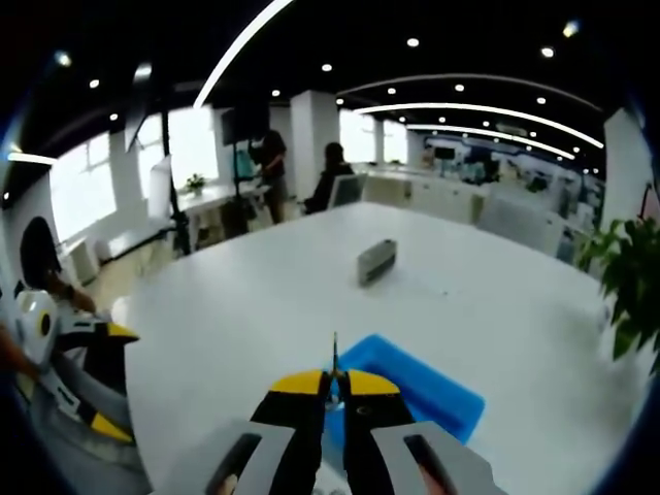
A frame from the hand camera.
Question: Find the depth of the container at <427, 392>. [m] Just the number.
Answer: 0.207

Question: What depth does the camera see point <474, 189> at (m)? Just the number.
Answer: 2.150

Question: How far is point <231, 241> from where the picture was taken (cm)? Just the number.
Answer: 71.6

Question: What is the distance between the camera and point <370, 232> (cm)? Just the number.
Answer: 73.7

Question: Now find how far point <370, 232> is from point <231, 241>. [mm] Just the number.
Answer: 493

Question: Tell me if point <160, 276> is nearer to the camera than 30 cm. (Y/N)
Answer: N.

